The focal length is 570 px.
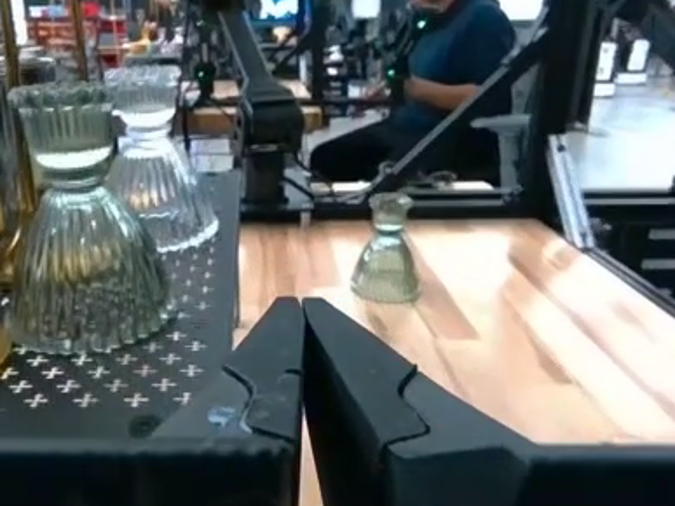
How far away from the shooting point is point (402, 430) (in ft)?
0.205

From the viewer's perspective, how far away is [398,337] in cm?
47.8

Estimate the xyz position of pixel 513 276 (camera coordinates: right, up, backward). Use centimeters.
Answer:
(17.5, -2.3, -60.5)

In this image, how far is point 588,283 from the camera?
0.603 meters

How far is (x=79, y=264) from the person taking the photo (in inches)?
7.80

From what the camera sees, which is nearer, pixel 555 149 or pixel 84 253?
pixel 84 253

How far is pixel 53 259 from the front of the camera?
19.7 cm

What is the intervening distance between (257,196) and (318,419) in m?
0.679

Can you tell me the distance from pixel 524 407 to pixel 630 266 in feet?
1.817

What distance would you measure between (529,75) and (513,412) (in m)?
0.555

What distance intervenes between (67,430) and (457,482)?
14.7 centimetres

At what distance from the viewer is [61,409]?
16.6 centimetres

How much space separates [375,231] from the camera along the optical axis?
1.864 feet

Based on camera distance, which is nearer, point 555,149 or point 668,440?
point 668,440

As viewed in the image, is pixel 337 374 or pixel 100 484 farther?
pixel 337 374

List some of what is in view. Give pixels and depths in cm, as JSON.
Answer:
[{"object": "table", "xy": [511, 311], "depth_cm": 53.5}]

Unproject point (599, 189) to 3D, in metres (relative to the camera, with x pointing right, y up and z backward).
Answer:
(0.380, 0.095, -0.892)

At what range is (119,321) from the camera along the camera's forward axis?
202 mm
